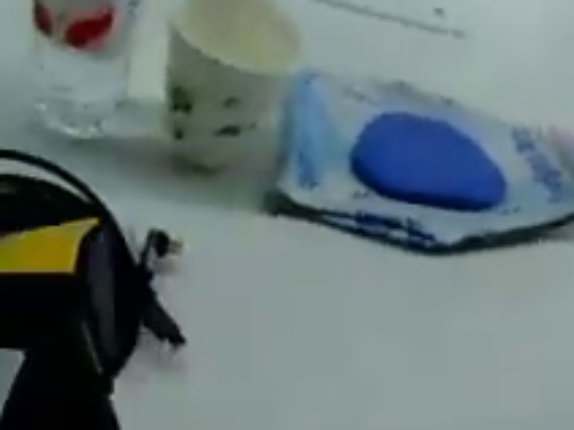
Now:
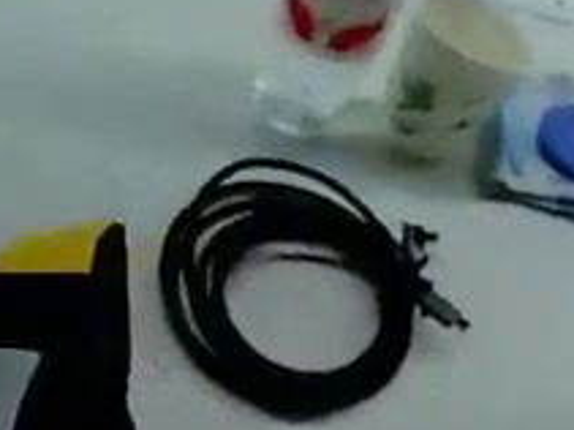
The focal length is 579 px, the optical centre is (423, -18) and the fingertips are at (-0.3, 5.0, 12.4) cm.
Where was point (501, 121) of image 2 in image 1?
[294, 128]
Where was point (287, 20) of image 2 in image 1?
[35, 16]
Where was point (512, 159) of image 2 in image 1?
[306, 170]
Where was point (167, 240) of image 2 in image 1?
out of view
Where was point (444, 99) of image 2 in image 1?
[201, 100]
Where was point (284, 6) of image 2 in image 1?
[33, 3]
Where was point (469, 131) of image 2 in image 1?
[251, 138]
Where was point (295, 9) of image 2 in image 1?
[36, 4]
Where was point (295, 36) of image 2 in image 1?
[41, 32]
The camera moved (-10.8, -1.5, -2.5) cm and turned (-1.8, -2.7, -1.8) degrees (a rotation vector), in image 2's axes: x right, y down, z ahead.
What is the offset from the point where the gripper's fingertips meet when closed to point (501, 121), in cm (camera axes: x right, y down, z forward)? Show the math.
Match in image 1: (294, 128)
Lens distortion: small
With the camera's turn undone = (294, 128) rotated by (1.8, 2.7, 1.8) degrees = (319, 104)
Parallax in x = 319 - 501 = -182 px
Pixels from centre = 319 - 423 = -104 px
Depth = (focal length × move right - pixels from centre × move ahead) / parallax = (579 × (-10.8) - (-104) × (-2.5)) / (-182) = (-6253.2 - 260) / (-182) = -6513.2 / (-182) = 35.8 cm
Right of the camera ≈ 5.0 cm
Down from the camera ≈ 8.8 cm
Offset = (right, down, depth) - fingertips = (5.0, 8.8, 35.8) - (-0.3, 5.0, 12.4) = (5.3, 3.8, 23.4) cm
Would the fingertips close on that exact spot? no
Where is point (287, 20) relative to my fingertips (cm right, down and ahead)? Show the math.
Match in image 1: (35, 16)
Lens distortion: too large to triangulate
Estimated depth ≈ 25.8 cm
Right of the camera = (x - centre x) × depth / focal length = (287 - 423) × 25.8 / 579 = -6.1 cm
Down from the camera = (y - centre y) × depth / focal length = (20 - (-18)) × 25.8 / 579 = 1.7 cm
Offset = (right, down, depth) - fingertips = (-6.1, 1.7, 25.8) - (-0.3, 5.0, 12.4) = (-5.8, -3.3, 13.4) cm
Would the fingertips close on that exact spot? no
